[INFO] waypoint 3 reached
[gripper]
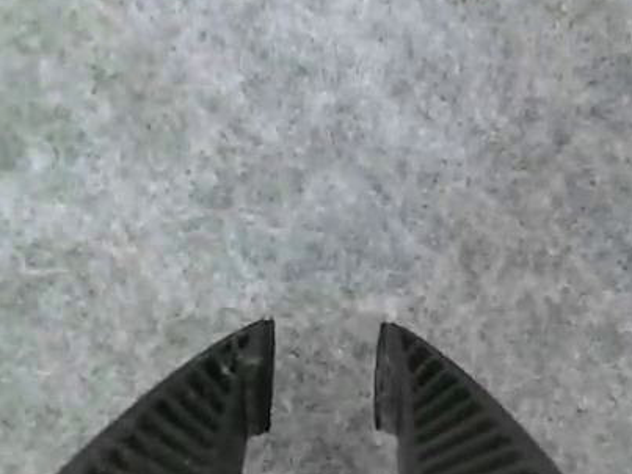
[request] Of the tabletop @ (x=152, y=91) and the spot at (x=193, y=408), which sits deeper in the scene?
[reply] tabletop @ (x=152, y=91)
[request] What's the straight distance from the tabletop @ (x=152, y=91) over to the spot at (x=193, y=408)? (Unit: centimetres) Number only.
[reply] 7
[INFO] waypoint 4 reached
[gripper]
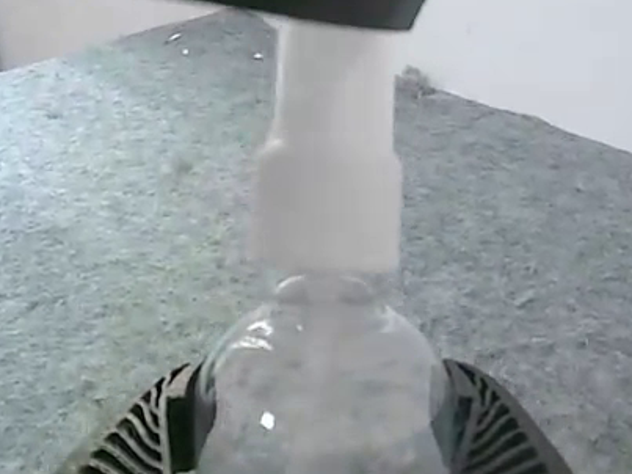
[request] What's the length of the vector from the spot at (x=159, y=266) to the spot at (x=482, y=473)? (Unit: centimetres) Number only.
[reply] 29
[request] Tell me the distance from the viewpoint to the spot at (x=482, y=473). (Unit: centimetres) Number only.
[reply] 10
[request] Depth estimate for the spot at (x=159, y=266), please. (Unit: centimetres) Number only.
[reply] 37
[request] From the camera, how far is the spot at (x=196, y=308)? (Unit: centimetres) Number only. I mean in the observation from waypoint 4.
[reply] 33
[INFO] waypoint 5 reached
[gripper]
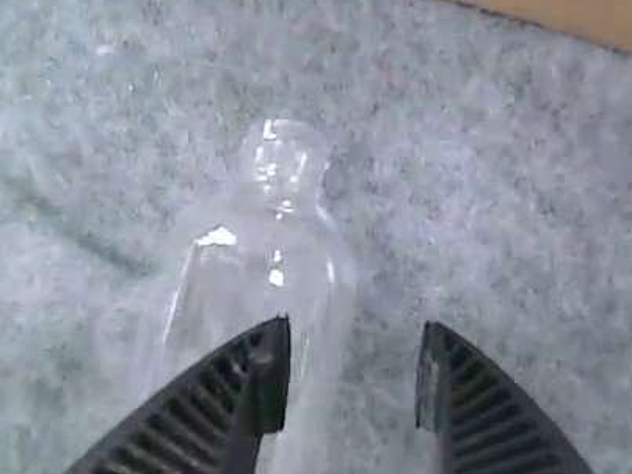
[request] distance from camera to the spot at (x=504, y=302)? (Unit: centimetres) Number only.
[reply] 17
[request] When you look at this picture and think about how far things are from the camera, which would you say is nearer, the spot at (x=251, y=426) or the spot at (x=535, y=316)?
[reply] spot at (x=251, y=426)
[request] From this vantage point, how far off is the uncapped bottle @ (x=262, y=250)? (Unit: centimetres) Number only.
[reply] 17
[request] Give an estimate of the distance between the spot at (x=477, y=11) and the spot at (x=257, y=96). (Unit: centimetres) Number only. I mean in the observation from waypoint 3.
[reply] 5
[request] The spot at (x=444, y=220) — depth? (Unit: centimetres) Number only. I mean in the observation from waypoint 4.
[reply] 42
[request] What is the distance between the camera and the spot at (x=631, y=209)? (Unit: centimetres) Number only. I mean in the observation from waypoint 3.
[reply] 16
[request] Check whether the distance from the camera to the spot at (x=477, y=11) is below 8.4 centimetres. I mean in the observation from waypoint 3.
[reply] No.
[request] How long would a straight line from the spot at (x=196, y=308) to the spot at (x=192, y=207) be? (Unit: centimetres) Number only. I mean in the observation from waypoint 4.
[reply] 10
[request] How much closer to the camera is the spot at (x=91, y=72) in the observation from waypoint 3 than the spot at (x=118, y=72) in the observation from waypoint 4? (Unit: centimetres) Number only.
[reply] 46
